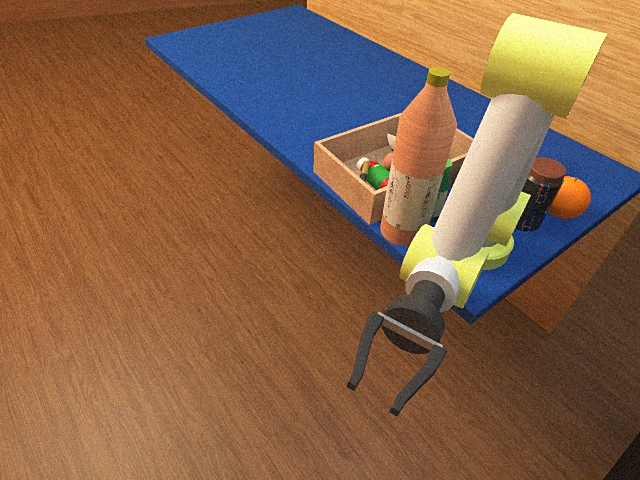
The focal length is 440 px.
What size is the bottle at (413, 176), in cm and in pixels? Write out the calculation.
Real span ≈ 31.2 cm
Edges: (397, 244), (441, 67)
Span in pixels = √((441 − 397)² + (244 − 67)²) = 182 px
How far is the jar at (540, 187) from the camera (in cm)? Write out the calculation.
Real span ≈ 13.9 cm
Edges: (522, 230), (553, 160)
Span in pixels = √((553 − 522)² + (230 − 160)²) = 77 px
Distance = focal length × real span ÷ span in pixels = 440 × 13.9 ÷ 77 = 79.4 cm
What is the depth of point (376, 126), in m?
0.977
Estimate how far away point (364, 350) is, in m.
0.510
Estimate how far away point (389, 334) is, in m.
0.571
